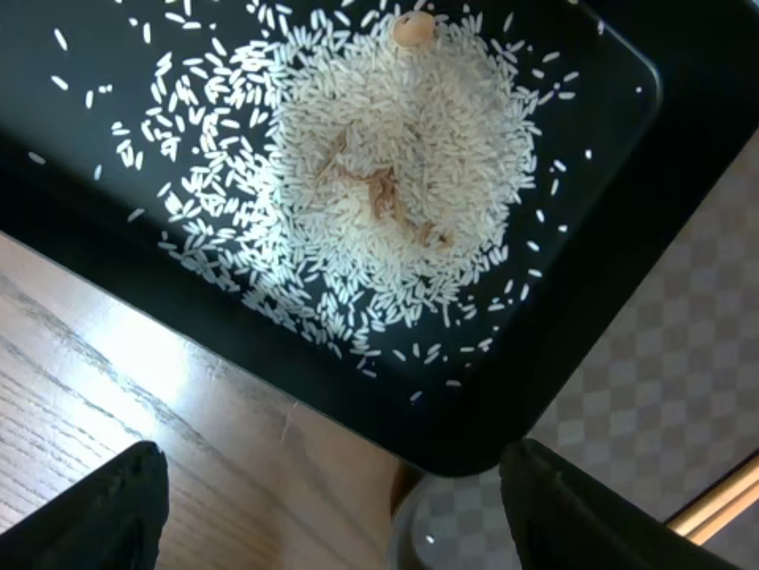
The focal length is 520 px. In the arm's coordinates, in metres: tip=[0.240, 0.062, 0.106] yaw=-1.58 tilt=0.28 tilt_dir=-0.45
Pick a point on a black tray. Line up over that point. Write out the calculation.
Black tray: pixel (704, 45)
Going straight down, the gripper lands at: (294, 311)
Gap right in the picture ≈ 0.143 m
Gap up in the picture ≈ 0.100 m
Picture right, in the arm's axes = (cos(yaw), sin(yaw)) = (cos(-1.58), sin(-1.58)) = (-0.009, -1.000)
Picture up, in the arm's axes = (-sin(yaw), cos(yaw)) = (1.000, -0.009)
Move = gap right × picture right + gap up × picture up = 0.143 × (-0.009, -1.000) + 0.100 × (1.000, -0.009) = (0.099, -0.144) m
Target = tip + move = (0.240, 0.062) + (0.099, -0.144) = (0.339, -0.082) m
Length of the move = √(0.099² + (-0.144)²) = 0.175 m
Lined up already (within 0.02 m)? 0.175 ≥ 0.02, so no
